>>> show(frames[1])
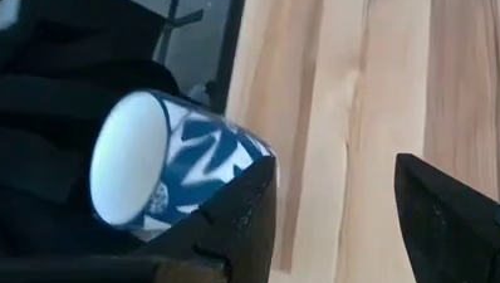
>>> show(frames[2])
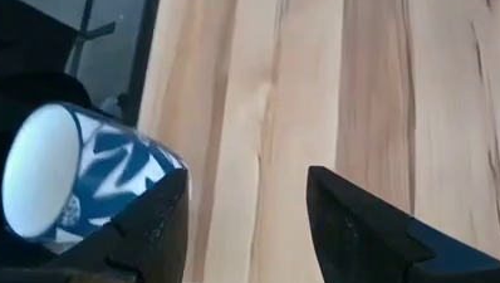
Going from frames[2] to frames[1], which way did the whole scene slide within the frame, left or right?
right
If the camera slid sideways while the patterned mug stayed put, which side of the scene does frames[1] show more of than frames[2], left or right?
left
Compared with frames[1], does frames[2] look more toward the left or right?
right
